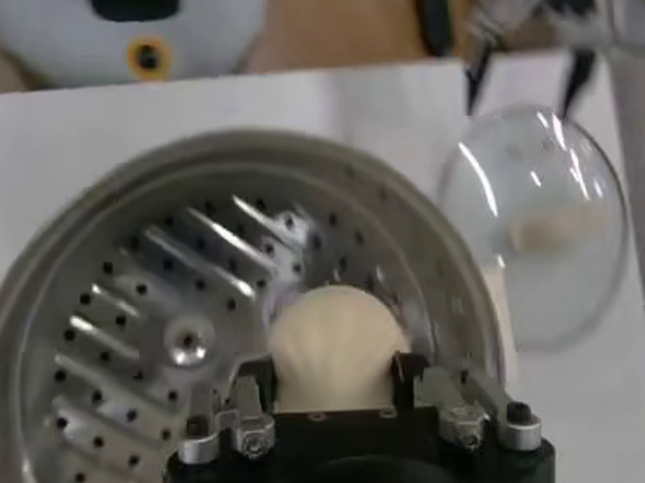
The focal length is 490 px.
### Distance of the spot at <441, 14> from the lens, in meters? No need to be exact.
Estimated at 1.44 m.

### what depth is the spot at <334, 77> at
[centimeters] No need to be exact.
52 cm from the camera.

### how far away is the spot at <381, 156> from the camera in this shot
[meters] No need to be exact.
I'd estimate 0.53 m.

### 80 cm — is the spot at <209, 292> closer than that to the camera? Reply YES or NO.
YES

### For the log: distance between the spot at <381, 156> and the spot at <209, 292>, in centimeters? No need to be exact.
Looks like 29 cm.

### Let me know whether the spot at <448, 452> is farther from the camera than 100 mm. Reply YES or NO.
YES

